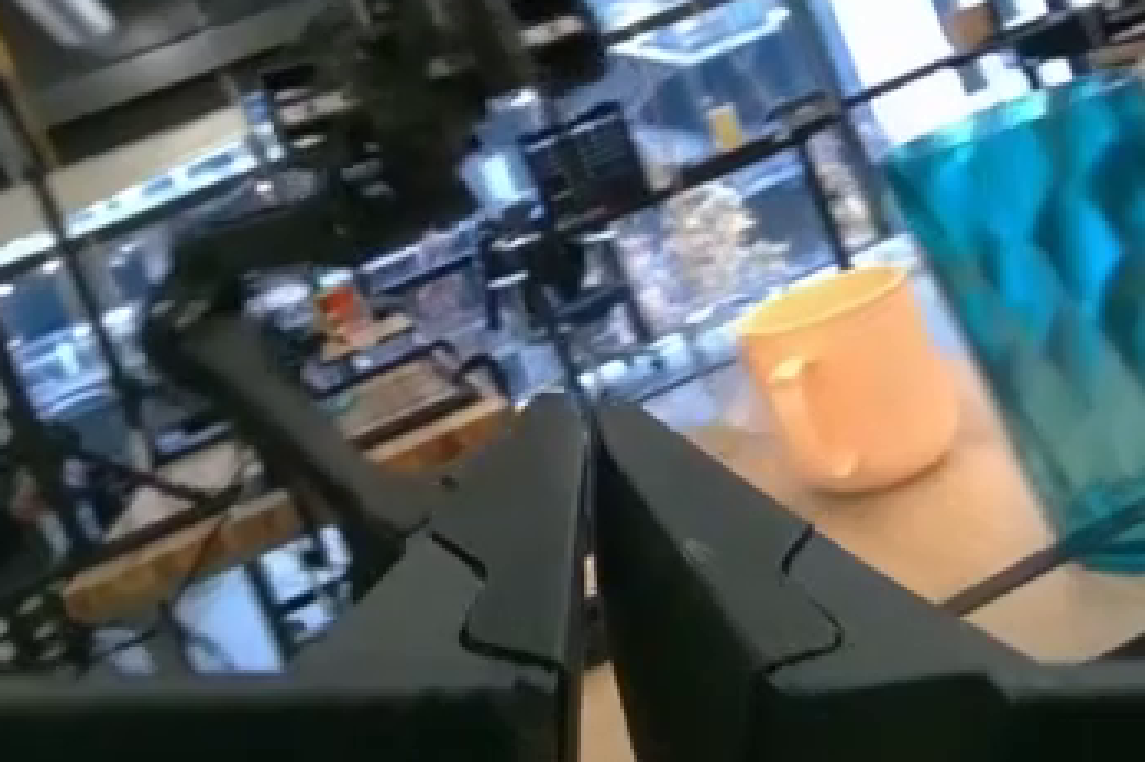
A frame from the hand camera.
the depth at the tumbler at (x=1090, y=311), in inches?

About 13.2in.

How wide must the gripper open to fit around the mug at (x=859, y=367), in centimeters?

About 8.4cm.

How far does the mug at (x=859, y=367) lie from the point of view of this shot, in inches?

About 18.9in.

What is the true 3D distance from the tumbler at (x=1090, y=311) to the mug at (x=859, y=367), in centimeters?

About 15.2cm.

